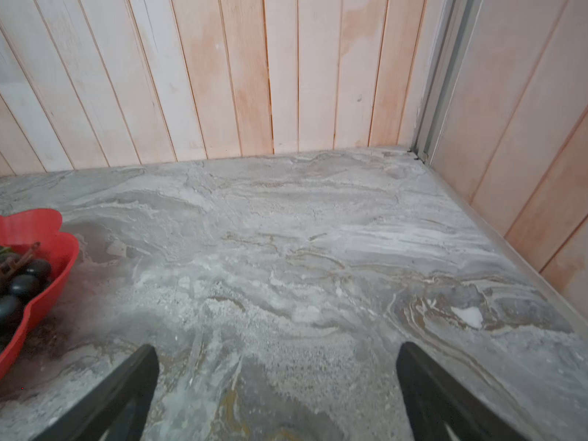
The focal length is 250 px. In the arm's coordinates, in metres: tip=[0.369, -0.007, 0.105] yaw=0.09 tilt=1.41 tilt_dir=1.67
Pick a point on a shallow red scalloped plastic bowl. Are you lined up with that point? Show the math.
Shallow red scalloped plastic bowl: pixel (24, 228)
Spot straight below the gripper: (286, 438)
Error right in the picture: about -0.274 m
Error up in the picture: about 0.165 m
Picture right, in the arm's axes = (cos(yaw), sin(yaw)) = (cos(0.09), sin(0.09)) = (0.996, 0.090)
Picture up, in the arm's axes = (-sin(yaw), cos(yaw)) = (-0.090, 0.996)
Move = error right * picture right + error up * picture up = -0.274 * (0.996, 0.090) + 0.165 * (-0.090, 0.996) = (-0.288, 0.140) m
New position = tip + move = (0.369, -0.007) + (-0.288, 0.140) = (0.081, 0.133) m
Length of the move = sqrt((-0.288)^2 + 0.140^2) = 0.320 m
Lined up (within 0.02 m)? 0.320 >= 0.02, so no
